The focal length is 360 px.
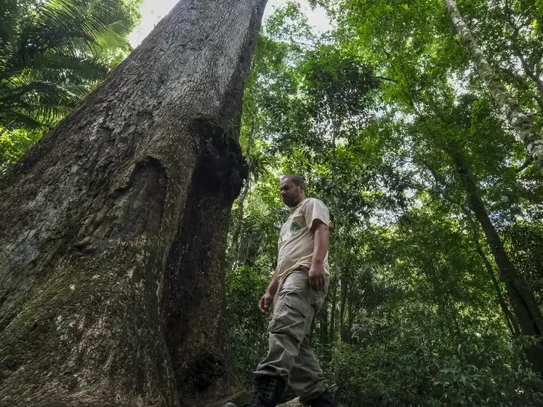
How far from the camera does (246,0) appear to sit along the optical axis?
4481 mm

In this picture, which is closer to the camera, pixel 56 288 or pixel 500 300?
pixel 56 288

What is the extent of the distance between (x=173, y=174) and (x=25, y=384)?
4.58 feet

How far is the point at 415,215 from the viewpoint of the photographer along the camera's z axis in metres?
9.79

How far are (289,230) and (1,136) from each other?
16.2m

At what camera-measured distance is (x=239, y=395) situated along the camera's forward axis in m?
2.56

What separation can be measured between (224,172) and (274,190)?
6.73m

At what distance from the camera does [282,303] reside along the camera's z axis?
7.66 feet

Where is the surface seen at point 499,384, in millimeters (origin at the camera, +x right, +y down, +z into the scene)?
(3232, 2575, 4542)

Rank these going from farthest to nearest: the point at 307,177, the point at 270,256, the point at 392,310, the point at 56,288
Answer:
1. the point at 392,310
2. the point at 270,256
3. the point at 307,177
4. the point at 56,288

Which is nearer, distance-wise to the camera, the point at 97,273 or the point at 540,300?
the point at 97,273

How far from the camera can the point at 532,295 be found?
7113mm

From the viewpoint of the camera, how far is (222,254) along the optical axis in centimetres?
340

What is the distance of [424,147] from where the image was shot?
10043 mm

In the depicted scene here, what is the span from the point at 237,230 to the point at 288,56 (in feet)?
21.7

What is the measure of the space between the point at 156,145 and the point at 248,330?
4.63 metres

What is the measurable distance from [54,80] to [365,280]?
9582 millimetres

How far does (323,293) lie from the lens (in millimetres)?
2437

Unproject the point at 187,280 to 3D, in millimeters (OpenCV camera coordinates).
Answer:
(-658, 629, 3036)

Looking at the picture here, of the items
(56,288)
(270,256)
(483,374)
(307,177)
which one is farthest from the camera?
(270,256)

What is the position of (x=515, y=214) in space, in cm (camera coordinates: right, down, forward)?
(699, 32, 924)

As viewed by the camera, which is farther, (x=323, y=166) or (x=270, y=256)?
(x=270, y=256)

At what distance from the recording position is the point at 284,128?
23.5 ft
